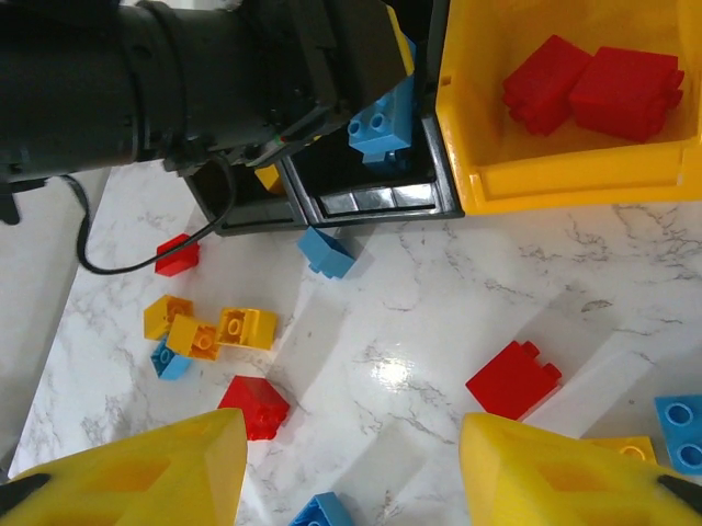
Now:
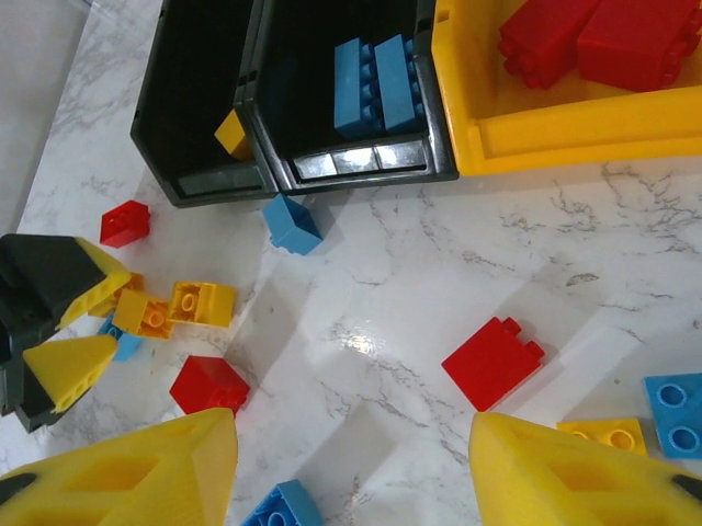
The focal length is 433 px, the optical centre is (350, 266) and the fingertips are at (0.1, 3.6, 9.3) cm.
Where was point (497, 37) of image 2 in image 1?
[501, 90]
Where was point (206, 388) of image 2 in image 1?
[250, 406]
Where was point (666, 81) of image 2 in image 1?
[652, 131]
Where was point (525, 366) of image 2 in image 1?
[544, 386]
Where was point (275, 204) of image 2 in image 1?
[308, 235]
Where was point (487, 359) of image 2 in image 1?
[507, 379]
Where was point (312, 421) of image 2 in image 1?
[347, 437]
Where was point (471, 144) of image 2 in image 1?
[473, 187]
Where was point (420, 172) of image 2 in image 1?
[430, 211]
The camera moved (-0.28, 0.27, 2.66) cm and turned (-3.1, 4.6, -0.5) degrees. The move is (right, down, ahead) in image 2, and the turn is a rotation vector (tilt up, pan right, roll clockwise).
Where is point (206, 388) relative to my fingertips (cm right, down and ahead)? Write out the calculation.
Same point in image 1: (250, 406)
Lens distortion: small
With the camera's turn undone = (250, 406) rotated by (3.1, -4.6, 0.5) degrees = (213, 382)
Shift in x = 213 − 206 = 7 px, too small to triangulate
Depth ≈ 28.7 cm
Right of the camera = (x − centre x) × depth ÷ focal length = (206 − 350) × 28.7 ÷ 433 = -9.5 cm
Down from the camera = (y − centre y) × depth ÷ focal length = (388 − 266) × 28.7 ÷ 433 = 8.1 cm
From the fingertips = (right, down, depth) − fingertips = (-9.5, 8.1, 28.7) − (0.1, 3.6, 9.3) = (-9.6, 4.5, 19.4) cm
Between the fingers? no
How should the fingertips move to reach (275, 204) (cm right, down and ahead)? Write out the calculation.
Same point in image 1: (308, 235)
Lens distortion: small
With the camera's turn undone = (308, 235) rotated by (3.1, -4.6, 0.5) degrees = (273, 210)
Shift in y = 210 − 204 = 6 px, too small to triangulate
Depth ≈ 29.4 cm
Right of the camera = (x − centre x) × depth ÷ focal length = (275 − 350) × 29.4 ÷ 433 = -5.1 cm
Down from the camera = (y − centre y) × depth ÷ focal length = (204 − 266) × 29.4 ÷ 433 = -4.2 cm
From the fingertips = (right, down, depth) − fingertips = (-5.1, -4.2, 29.4) − (0.1, 3.6, 9.3) = (-5.2, -7.8, 20.1) cm
Between the fingers? no
